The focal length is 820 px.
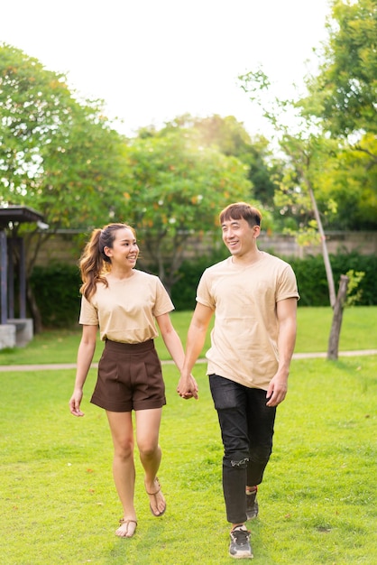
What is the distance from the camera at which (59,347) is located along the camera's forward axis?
52.9 feet

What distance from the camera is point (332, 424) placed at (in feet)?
26.5

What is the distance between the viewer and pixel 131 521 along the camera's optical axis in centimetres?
490

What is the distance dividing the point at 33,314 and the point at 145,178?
4293mm

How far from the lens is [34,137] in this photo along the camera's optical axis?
53.5ft

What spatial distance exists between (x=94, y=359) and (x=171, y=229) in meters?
6.37

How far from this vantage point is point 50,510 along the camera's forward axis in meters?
5.42

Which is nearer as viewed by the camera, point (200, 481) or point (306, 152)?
point (200, 481)

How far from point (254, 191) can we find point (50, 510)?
95.7 ft

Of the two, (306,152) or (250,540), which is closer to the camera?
(250,540)

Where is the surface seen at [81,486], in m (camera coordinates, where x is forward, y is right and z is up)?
(5.99, -0.78, -1.50)

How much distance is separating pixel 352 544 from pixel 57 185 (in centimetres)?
1329

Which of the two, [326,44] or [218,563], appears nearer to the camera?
[218,563]

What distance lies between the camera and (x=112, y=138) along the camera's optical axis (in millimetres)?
17281

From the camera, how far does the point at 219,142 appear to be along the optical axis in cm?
3569

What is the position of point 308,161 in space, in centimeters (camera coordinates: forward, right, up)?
(1255, 185, 186)

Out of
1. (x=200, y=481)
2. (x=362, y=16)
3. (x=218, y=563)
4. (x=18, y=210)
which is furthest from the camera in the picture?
(x=18, y=210)

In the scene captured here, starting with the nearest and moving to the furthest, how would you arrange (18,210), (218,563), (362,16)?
(218,563) → (362,16) → (18,210)

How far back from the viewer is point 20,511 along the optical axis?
5.41m

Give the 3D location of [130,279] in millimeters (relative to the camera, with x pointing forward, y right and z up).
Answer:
(4961, -353, 19)

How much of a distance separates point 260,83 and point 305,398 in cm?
498

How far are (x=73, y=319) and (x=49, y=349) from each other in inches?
199

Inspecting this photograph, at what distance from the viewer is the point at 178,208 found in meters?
19.4
